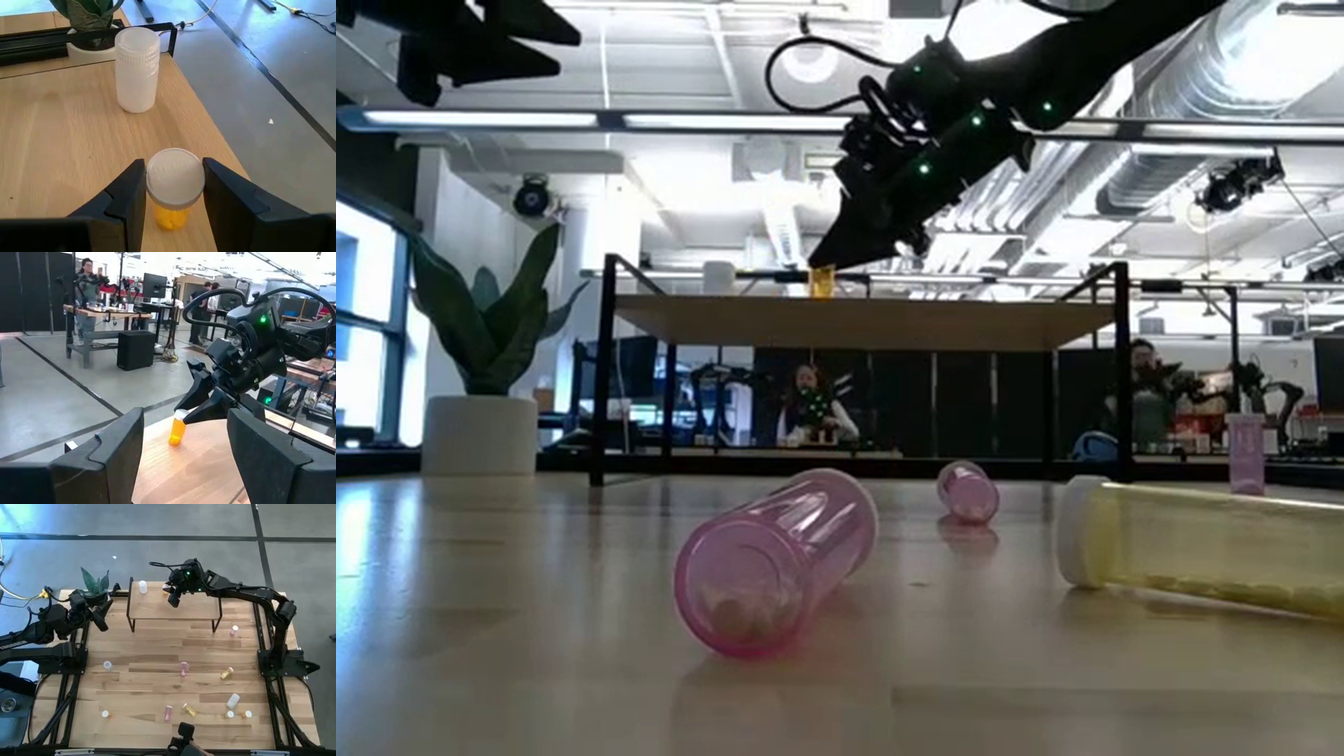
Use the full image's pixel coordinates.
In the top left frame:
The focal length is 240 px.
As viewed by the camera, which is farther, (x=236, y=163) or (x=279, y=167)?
(x=279, y=167)

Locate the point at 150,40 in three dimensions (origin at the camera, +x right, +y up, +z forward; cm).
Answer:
(-1.2, 6.0, 16.5)

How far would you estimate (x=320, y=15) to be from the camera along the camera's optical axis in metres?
2.608

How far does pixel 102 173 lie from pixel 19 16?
1.808ft

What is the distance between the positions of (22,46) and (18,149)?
1.168 feet

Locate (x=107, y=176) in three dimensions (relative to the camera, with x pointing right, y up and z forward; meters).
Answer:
(-0.042, -0.035, 0.161)

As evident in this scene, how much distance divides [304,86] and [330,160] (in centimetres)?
65.1

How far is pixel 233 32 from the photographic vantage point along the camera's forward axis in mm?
2215

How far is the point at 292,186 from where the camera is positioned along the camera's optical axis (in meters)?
1.313

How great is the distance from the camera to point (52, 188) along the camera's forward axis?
150mm

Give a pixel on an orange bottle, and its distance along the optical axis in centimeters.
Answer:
[172, 188], 9.7 centimeters

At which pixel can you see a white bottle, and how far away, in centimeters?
[137,70], 16.7 centimeters

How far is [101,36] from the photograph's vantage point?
0.363 meters

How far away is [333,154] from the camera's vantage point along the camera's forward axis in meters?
1.496

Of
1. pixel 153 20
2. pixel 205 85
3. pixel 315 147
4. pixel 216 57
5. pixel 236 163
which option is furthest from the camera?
pixel 153 20

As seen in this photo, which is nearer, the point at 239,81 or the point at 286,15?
the point at 239,81

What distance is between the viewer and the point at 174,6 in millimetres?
2371

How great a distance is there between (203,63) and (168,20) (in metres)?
0.638

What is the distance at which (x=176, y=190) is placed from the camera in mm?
97
